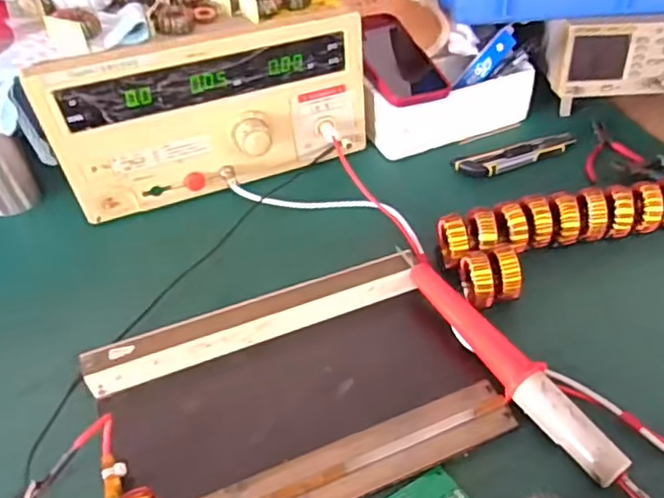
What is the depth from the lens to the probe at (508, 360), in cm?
50.5
